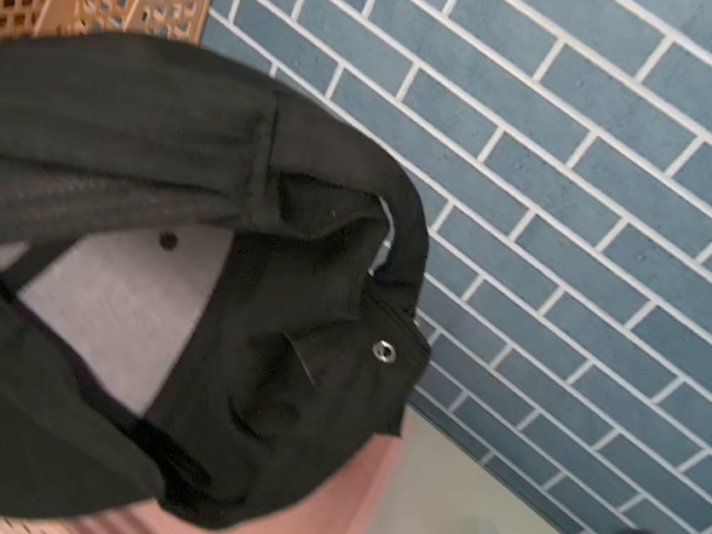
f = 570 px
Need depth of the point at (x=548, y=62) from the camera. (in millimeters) ~466 mm
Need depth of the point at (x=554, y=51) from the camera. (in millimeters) ~460 mm
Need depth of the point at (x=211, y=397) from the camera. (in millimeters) ~250 mm
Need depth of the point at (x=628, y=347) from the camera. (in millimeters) ~537 mm
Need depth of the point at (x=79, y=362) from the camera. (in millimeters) ~239 mm
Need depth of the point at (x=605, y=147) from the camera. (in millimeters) ~476 mm
